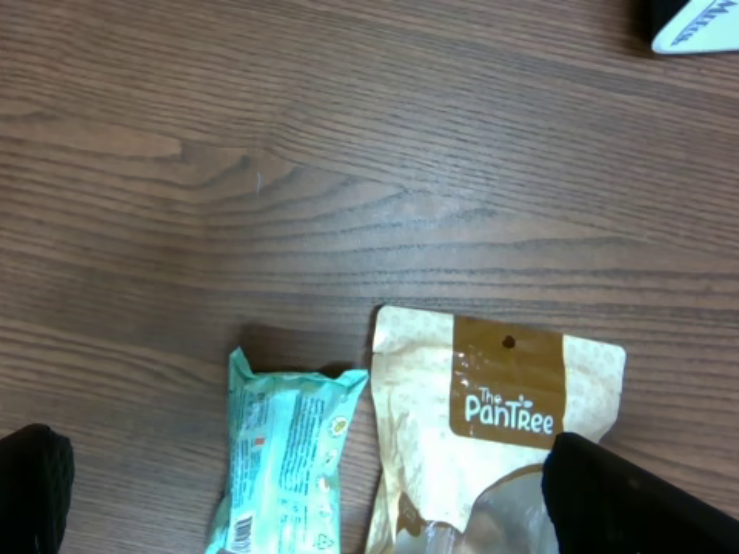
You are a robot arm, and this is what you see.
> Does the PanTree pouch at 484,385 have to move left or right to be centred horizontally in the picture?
left
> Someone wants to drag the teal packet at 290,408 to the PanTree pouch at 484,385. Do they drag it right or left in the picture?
right
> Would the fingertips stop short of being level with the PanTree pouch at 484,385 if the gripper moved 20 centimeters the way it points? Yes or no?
no
